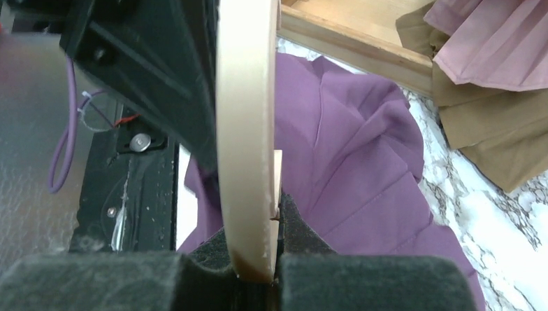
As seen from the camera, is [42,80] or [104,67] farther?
[42,80]

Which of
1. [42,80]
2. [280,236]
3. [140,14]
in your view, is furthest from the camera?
[42,80]

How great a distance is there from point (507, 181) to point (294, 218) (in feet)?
1.055

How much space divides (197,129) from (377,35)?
42.6 centimetres

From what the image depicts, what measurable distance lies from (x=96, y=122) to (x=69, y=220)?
0.503 ft

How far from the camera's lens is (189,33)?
121 millimetres

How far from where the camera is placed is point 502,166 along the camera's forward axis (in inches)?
12.55

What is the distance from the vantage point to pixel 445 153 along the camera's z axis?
1.190 ft

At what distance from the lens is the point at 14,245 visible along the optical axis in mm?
375

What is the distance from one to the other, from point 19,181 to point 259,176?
0.510 metres

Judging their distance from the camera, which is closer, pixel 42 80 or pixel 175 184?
pixel 175 184

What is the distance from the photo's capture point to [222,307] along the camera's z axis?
52 mm

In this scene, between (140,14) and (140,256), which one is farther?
(140,14)

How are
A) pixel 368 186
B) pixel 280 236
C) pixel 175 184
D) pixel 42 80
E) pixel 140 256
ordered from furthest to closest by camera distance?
pixel 42 80 → pixel 175 184 → pixel 368 186 → pixel 280 236 → pixel 140 256

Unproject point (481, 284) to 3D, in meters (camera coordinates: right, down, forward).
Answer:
(0.203, 0.126, 0.285)

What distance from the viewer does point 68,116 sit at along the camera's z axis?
480mm

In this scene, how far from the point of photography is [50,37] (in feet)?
1.962

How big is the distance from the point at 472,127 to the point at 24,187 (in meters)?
0.579

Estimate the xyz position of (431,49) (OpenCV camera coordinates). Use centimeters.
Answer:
(22.2, -14.9, 41.9)

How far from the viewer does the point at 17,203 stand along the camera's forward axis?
0.407 m

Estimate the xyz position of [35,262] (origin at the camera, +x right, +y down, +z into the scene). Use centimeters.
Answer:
(-2.7, 1.2, 3.4)

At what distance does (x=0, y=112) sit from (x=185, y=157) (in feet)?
1.137

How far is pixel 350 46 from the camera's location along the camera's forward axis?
1.407 feet
